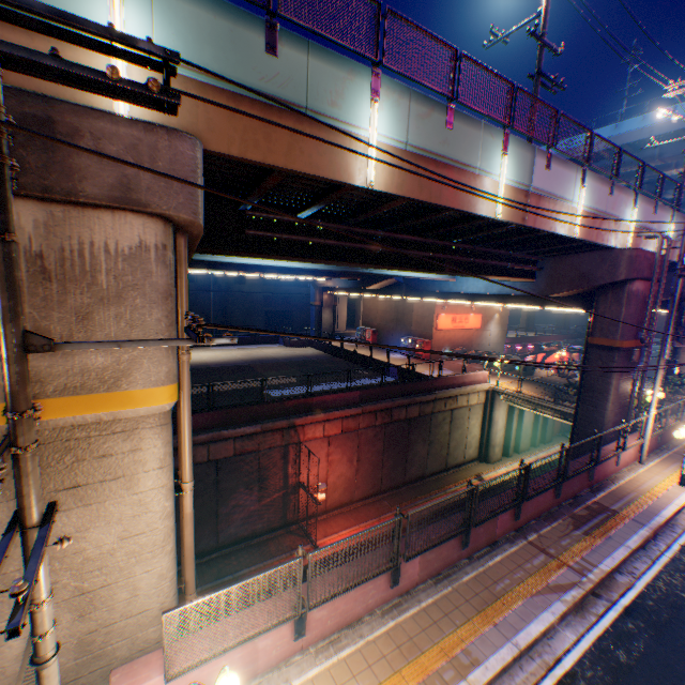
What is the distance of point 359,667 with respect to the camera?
20.8ft

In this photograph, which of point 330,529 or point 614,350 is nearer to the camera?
point 614,350

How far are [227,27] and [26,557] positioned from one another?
28.0 ft

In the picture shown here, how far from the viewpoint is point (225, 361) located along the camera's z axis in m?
29.9

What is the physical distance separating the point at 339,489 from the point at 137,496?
51.7ft

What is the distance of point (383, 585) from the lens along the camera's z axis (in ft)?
24.7

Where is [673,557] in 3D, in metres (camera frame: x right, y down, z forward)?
(9.45, 6.12, 9.77)

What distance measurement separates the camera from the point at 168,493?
6332 mm

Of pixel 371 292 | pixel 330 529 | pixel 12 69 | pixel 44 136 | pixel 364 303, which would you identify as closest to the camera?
pixel 44 136

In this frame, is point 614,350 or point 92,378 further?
point 614,350

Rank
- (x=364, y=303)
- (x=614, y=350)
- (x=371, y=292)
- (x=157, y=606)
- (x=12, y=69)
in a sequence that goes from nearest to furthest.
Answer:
(x=12, y=69) → (x=157, y=606) → (x=614, y=350) → (x=371, y=292) → (x=364, y=303)

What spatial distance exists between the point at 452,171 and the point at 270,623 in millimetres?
11210

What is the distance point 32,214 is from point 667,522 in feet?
59.0

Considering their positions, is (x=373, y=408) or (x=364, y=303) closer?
(x=373, y=408)

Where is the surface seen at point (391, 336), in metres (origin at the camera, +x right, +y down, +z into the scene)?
(5.57, -0.67, 39.16)

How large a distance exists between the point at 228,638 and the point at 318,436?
12972 mm

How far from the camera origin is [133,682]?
507 cm

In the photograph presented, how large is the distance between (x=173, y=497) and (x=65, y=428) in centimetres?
226

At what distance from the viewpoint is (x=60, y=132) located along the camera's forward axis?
4641 millimetres

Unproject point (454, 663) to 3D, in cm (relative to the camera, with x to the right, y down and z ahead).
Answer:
(212, 608, 650)

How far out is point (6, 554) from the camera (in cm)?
339

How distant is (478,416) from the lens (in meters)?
26.3

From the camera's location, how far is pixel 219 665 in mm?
5676
